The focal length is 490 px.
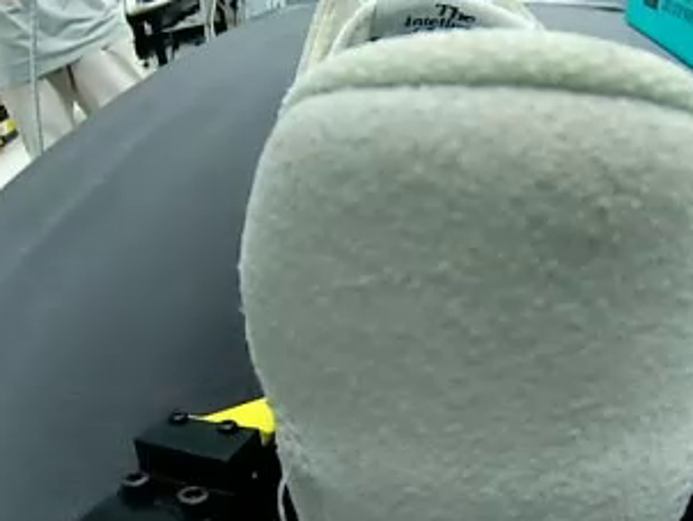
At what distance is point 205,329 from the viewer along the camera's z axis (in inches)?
7.57

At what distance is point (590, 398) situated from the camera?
0.05 metres

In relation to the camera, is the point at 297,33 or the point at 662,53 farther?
the point at 297,33

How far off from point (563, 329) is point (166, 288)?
0.662ft

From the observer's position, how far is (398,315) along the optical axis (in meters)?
0.05

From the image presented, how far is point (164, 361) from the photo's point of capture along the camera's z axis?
0.594 ft

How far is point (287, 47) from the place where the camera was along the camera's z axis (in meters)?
0.56

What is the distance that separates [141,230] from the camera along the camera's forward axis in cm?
26.1

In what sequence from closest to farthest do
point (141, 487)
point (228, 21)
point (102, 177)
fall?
1. point (141, 487)
2. point (102, 177)
3. point (228, 21)

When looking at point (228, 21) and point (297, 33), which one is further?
point (228, 21)

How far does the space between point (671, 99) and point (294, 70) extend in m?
0.47

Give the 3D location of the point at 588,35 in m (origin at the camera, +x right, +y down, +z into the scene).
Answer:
(0.295, -0.288, 0.507)

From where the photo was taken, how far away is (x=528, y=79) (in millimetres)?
46

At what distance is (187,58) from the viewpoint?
2.022 ft

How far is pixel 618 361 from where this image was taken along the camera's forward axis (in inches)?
1.82

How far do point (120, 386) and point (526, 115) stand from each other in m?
0.18

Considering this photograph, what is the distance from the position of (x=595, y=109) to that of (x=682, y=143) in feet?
0.04

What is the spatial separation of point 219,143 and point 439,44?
0.32 m

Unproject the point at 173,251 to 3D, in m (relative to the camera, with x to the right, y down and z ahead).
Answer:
(-0.091, -0.003, 0.240)

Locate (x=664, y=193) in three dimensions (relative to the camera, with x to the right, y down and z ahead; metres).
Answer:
(0.033, -0.007, 0.042)

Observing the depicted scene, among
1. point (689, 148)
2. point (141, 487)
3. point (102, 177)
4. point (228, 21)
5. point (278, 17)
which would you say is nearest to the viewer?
point (689, 148)

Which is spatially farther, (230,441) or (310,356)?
(230,441)
